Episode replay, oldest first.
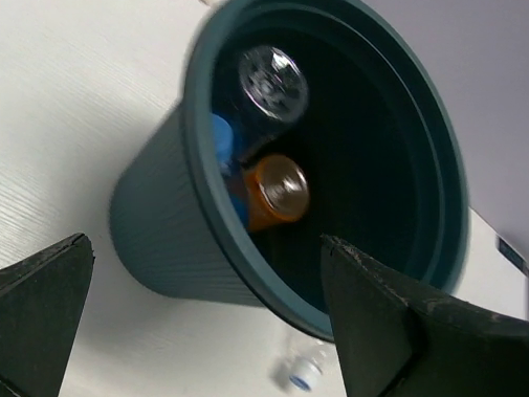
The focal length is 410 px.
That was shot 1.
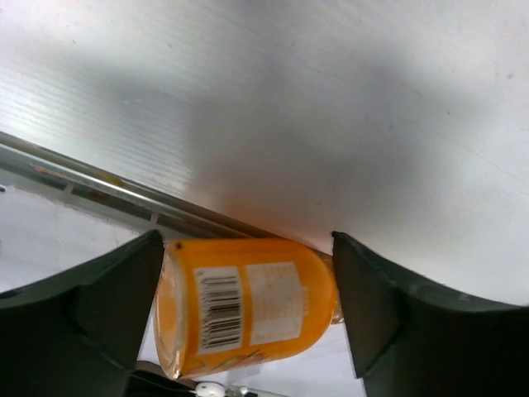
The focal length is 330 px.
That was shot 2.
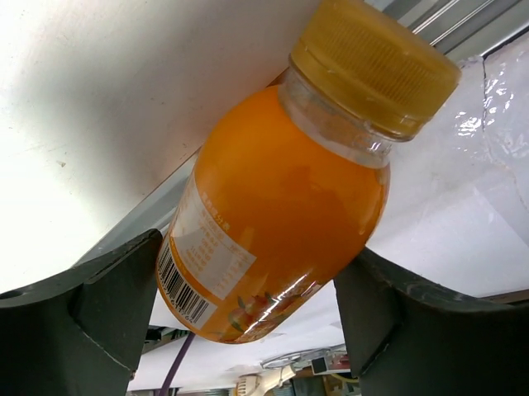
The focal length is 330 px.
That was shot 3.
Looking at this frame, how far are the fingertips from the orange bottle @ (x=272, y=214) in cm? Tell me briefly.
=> Close to 6.7 cm.
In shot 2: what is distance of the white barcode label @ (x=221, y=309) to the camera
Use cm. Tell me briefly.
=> Maybe 13.6 cm.
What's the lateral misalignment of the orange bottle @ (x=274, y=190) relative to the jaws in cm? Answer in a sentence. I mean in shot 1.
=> My estimate is 5.3 cm to the right.
